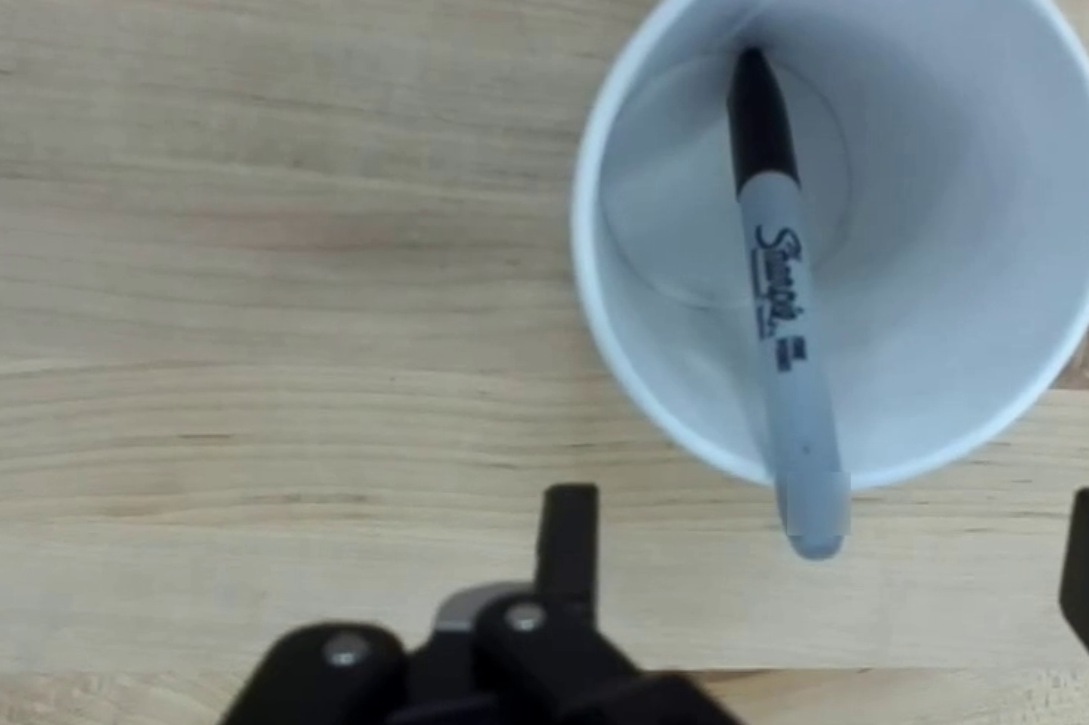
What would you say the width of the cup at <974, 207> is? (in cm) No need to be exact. About 9 centimetres.
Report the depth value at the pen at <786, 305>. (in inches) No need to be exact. About 7 inches from the camera.
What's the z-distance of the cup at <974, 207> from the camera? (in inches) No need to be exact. Somewhere near 8 inches.
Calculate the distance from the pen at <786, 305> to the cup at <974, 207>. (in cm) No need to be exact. Estimated: 5 centimetres.
